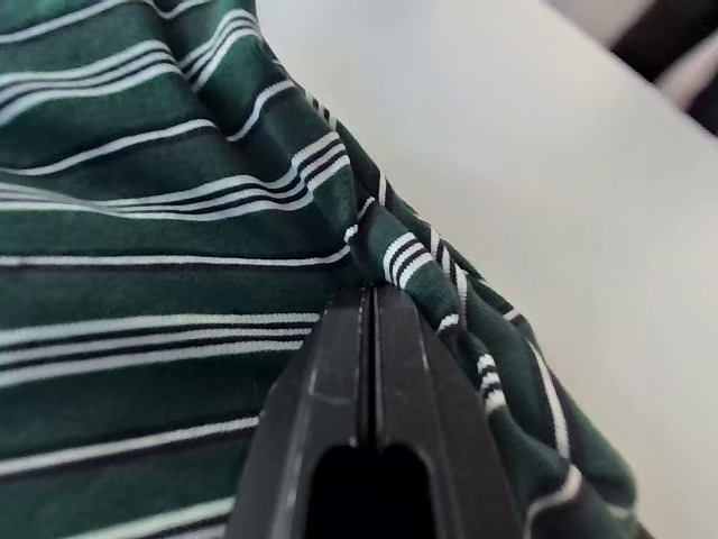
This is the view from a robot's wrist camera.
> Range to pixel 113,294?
It's roughly 7.7 cm from the lens.
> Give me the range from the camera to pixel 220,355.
8.2 cm or so.
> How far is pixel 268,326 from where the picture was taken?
I'd estimate 8.9 cm.
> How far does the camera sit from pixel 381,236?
It's roughly 9.1 cm from the lens.
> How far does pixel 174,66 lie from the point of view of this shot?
It's roughly 10.3 cm from the lens.
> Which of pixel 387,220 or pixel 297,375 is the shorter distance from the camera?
Looks like pixel 297,375.
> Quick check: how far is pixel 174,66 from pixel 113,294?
I'd say 7.3 cm.
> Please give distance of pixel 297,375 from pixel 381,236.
That's roughly 4.5 cm.
